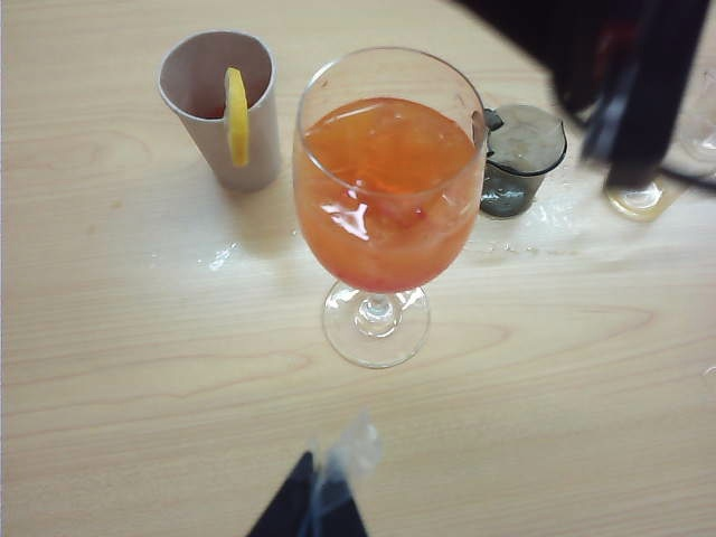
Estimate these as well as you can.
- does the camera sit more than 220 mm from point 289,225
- Yes.
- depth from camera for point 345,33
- About 460 mm.
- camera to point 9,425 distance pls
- About 317 mm.
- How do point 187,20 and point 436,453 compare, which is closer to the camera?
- Point 436,453.
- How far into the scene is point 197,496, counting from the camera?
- About 302 mm.
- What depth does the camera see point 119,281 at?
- About 358 mm.
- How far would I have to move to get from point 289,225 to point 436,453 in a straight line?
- About 189 mm.
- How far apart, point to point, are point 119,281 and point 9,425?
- About 110 mm.
